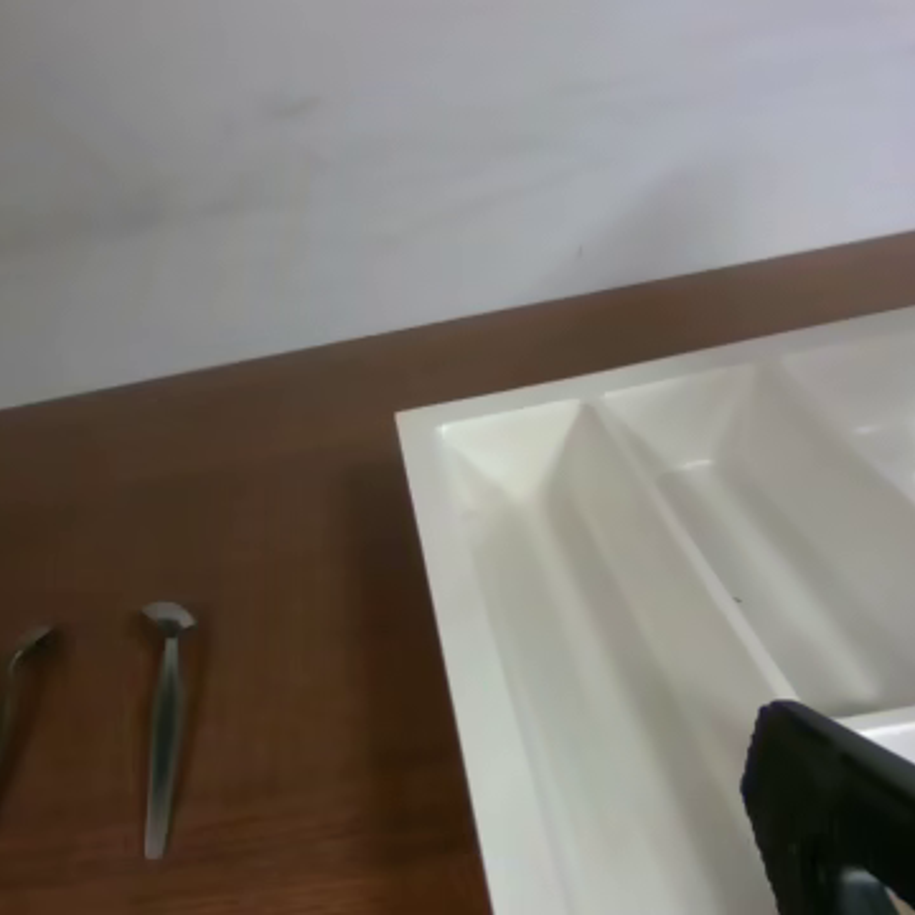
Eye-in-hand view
- What advance is still needed to bring the fingertips level with the slim metal utensil @ (166, 613)? Tell me briefly.
- 24.9 cm.
- what sideways move puts the gripper in line with the slim metal utensil @ (166, 613)? Tell me briefly.
- 9.4 cm to the left, approximately.
